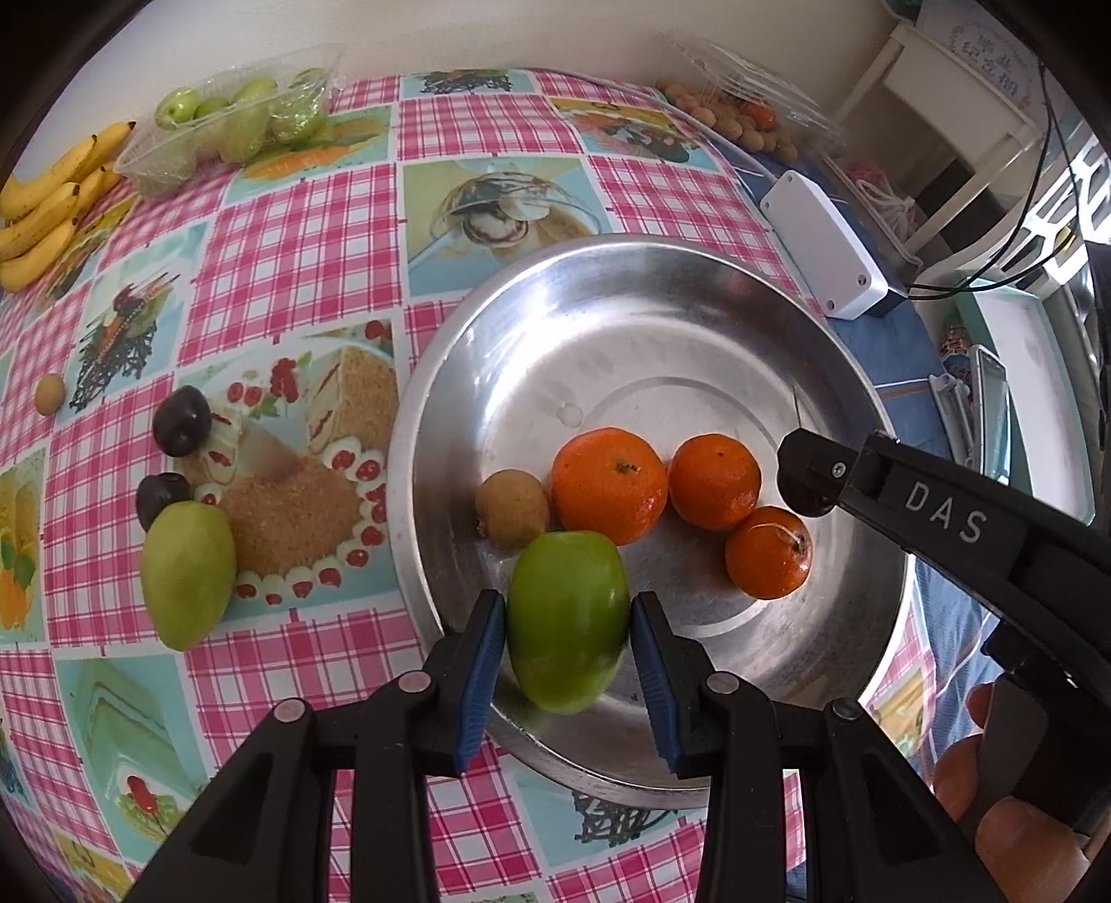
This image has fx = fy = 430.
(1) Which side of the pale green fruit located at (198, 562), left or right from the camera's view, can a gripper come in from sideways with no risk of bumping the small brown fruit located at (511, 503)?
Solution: left
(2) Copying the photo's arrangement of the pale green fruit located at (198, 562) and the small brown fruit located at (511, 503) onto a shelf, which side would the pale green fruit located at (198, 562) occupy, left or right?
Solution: left
